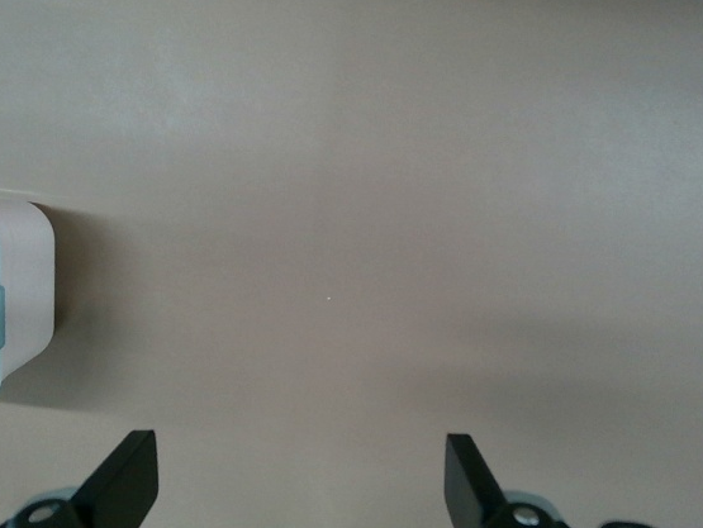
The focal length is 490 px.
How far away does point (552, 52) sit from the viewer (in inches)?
21.23

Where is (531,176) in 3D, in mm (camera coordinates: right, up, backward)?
(204, 99, -562)

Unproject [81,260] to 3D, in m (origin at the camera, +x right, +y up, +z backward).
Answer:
(-0.328, 0.005, -0.585)

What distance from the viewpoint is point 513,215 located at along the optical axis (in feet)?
1.867

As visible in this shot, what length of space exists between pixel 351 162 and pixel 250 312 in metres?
0.216

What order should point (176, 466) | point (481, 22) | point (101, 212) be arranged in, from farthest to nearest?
point (176, 466), point (101, 212), point (481, 22)

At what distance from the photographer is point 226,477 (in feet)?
2.069

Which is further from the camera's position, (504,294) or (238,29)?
(504,294)

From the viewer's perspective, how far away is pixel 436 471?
62.4 centimetres

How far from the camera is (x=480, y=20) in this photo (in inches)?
21.06

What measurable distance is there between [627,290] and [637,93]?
22.3 centimetres

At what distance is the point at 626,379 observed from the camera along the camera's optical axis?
0.599 m

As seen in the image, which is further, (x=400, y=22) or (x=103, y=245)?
(x=103, y=245)

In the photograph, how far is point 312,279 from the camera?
0.585m

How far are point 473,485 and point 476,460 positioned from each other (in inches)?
0.55

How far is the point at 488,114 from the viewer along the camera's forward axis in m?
0.551

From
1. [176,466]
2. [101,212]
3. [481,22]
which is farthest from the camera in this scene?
[176,466]

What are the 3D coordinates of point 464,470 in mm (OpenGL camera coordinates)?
(30, -55, -130)

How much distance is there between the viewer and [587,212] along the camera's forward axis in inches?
22.32

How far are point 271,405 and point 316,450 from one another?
0.267 ft

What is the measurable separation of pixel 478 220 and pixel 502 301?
102mm

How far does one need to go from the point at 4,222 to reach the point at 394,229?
405 millimetres
